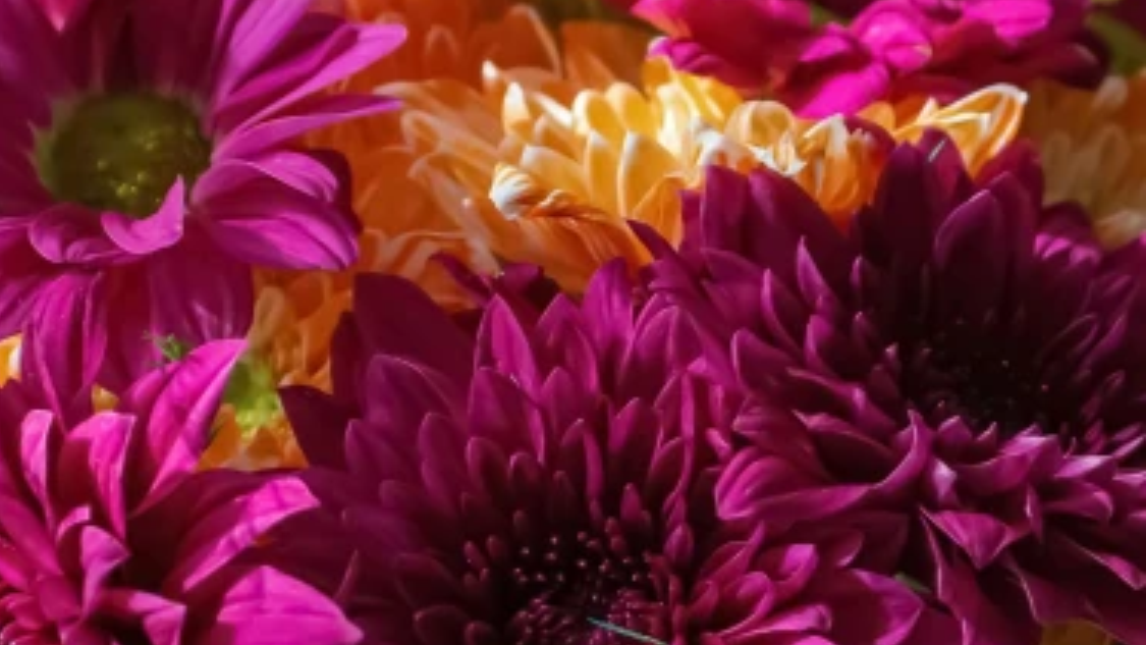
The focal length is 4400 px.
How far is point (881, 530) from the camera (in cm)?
60.2
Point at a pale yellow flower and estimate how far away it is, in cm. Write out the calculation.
Pixel: (655, 154)
Opposite edges: (423, 166), (1016, 129)
Size in pixels = √((1016 - 423)² + (166 - 129)²) = 594 px
Actual size ≈ 8.7 cm
Distance from the camera = focal length · actual size / size in pixels = 4400 · 8.7 / 594 = 64.4 cm
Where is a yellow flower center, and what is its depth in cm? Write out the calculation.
Pixel: (123, 151)
Opposite edges: (38, 163), (206, 139)
Size in pixels = √((206 - 38)² + (163 - 139)²) = 170 px
Actual size ≈ 2.5 cm
Distance from the camera = focal length · actual size / size in pixels = 4400 · 2.5 / 170 = 64.7 cm
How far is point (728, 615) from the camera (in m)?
0.60
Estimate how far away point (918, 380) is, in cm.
62.5
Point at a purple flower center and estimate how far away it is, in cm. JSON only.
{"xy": [588, 615], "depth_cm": 61.1}
